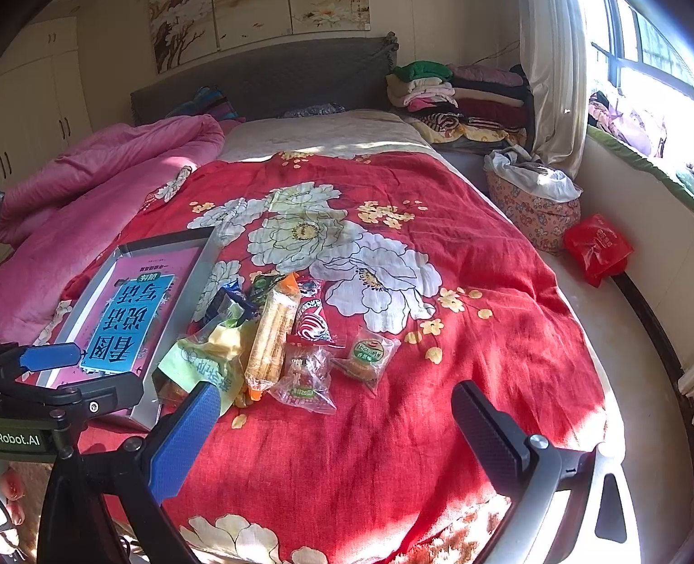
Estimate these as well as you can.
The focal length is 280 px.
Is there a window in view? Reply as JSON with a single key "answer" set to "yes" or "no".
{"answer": "yes"}
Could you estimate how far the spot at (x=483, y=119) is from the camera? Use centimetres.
132.1 cm
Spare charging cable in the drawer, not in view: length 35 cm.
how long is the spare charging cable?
35 cm
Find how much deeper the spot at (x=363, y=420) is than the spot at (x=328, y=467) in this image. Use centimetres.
2.7 cm
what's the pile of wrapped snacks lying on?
the red floral bed cover
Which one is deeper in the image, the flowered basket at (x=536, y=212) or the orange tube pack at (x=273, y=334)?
the flowered basket
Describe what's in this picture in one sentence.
A robot gripper is over a bed with a red floral cover, where a pile of wrapped snacks sits beside a grey tray holding a book with Chinese text.
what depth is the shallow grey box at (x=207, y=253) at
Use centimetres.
34.6 cm
